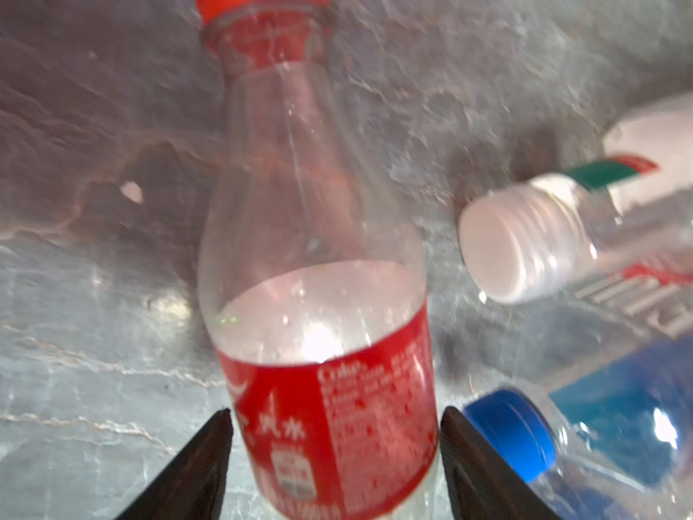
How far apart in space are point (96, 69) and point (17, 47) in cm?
1.9

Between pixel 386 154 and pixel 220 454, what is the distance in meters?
0.111

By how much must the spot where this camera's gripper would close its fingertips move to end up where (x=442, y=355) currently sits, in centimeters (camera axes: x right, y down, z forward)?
(5.2, -0.6, 5.4)

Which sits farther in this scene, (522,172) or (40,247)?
(522,172)

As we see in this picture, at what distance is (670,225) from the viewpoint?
110 millimetres

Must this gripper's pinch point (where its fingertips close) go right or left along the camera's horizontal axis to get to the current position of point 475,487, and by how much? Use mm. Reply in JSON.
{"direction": "right", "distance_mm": 36}

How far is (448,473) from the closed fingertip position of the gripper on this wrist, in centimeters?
3.7

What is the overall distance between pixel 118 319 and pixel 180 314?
2.1 centimetres

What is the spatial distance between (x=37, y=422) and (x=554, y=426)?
0.635ft

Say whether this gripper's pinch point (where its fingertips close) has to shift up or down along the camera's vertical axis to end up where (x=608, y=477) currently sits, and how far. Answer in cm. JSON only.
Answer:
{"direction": "down", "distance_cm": 3.1}

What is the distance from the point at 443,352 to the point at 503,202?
0.245 feet

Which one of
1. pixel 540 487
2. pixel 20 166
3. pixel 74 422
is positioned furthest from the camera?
pixel 540 487

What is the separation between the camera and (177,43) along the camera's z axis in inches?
3.56

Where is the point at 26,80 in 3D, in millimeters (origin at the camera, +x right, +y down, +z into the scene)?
(-94, -49, 82)

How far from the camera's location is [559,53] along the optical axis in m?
0.129

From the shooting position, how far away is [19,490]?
0.349 feet

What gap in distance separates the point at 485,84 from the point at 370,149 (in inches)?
2.19

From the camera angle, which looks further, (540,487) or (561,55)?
(540,487)

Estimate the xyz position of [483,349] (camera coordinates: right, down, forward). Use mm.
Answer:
(71, 43, 155)

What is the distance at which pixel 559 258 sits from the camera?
0.105 m

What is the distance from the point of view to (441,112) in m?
0.120

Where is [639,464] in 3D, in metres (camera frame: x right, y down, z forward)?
(0.108, 0.070, 0.112)

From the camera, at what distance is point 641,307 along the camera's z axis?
0.122 meters

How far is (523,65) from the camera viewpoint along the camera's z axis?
0.413 ft

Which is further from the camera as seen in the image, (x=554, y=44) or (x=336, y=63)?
(x=554, y=44)

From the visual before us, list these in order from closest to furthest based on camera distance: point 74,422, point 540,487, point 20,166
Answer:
1. point 20,166
2. point 74,422
3. point 540,487

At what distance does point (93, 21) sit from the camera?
0.084 m
